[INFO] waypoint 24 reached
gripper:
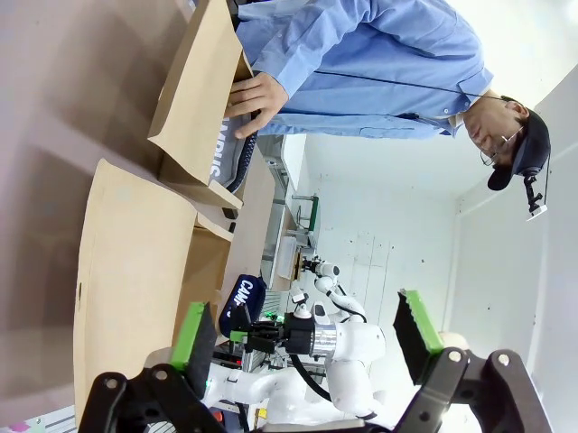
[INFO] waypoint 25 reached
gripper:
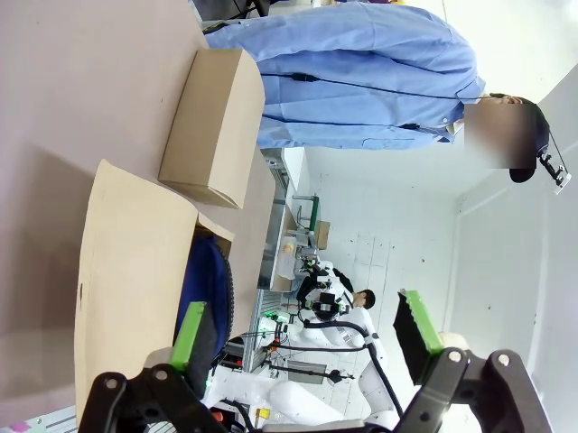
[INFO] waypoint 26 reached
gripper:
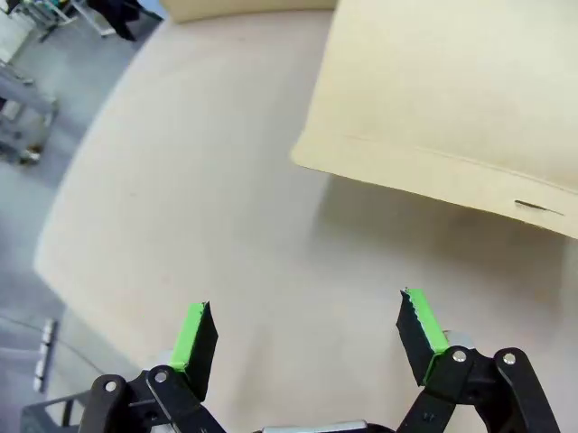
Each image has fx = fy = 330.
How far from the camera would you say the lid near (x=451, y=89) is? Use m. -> Its depth is about 0.14m.
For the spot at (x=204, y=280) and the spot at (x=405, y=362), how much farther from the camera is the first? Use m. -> Around 0.06m deeper.
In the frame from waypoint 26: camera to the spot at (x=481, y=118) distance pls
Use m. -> Roughly 0.13m.
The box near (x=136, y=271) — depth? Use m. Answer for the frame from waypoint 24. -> 0.31m, roughly.
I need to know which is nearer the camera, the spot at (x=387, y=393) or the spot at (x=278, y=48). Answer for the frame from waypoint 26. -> The closer one is the spot at (x=387, y=393).
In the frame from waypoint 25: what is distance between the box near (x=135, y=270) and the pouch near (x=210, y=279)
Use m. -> Close to 0.21m.
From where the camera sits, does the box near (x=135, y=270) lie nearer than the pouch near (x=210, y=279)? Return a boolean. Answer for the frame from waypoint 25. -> True
